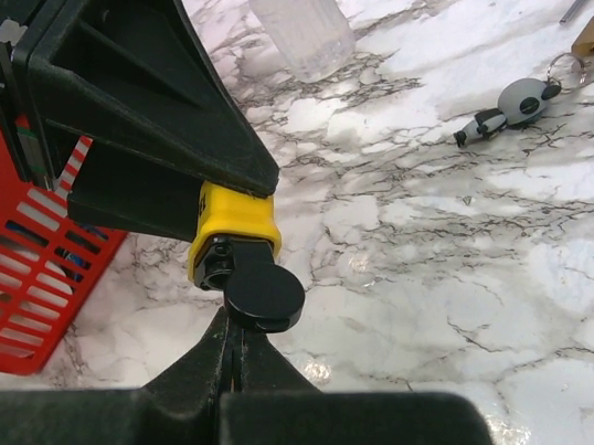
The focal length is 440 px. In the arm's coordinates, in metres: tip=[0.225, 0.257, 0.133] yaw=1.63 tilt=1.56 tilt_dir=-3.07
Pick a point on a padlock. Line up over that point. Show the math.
Padlock: pixel (591, 43)
Spot straight below the gripper: (374, 417)
Gap right in the image ≈ 0.175 m
Gap up in the image ≈ 0.173 m
Image right, in the arm's axes = (cos(yaw), sin(yaw)) = (cos(1.63), sin(1.63)) = (-0.059, 0.998)
Image up, in the arm's axes = (-sin(yaw), cos(yaw)) = (-0.998, -0.059)
Move = gap right · image right + gap up · image up = 0.175 · (-0.059, 0.998) + 0.173 · (-0.998, -0.059) = (-0.183, 0.164) m
Target = tip + move = (0.225, 0.257) + (-0.183, 0.164) = (0.042, 0.421) m
Distance to move = √((-0.183)² + 0.164²) = 0.246 m
Lined up before the move (within 0.02 m)? 0.246 ≥ 0.02, so no
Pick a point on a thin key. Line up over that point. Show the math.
Thin key: pixel (571, 11)
Spot straight below the gripper: (374, 417)
Gap right in the image ≈ 0.182 m
Gap up in the image ≈ 0.218 m
Image right, in the arm's axes = (cos(yaw), sin(yaw)) = (cos(1.63), sin(1.63)) = (-0.059, 0.998)
Image up, in the arm's axes = (-sin(yaw), cos(yaw)) = (-0.998, -0.059)
Move = gap right · image right + gap up · image up = 0.182 · (-0.059, 0.998) + 0.218 · (-0.998, -0.059) = (-0.228, 0.169) m
Target = tip + move = (0.225, 0.257) + (-0.228, 0.169) = (-0.003, 0.426) m
Distance to move = √((-0.228)² + 0.169²) = 0.284 m
Lined up before the move (within 0.02 m)? 0.284 ≥ 0.02, so no
